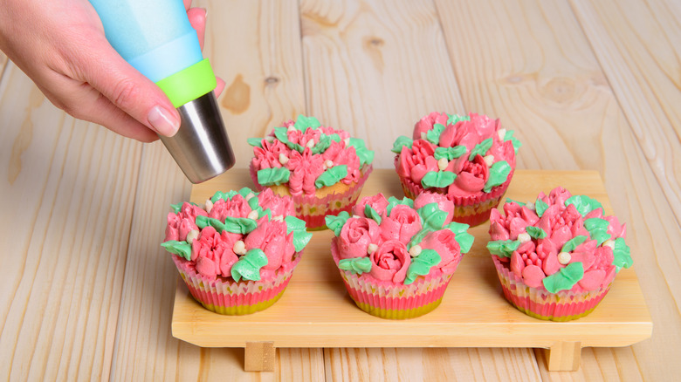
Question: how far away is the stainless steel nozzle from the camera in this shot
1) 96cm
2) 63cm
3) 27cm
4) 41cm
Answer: 2

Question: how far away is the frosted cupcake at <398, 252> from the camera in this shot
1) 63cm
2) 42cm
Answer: 1

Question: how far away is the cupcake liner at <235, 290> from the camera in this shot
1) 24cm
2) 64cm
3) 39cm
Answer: 2

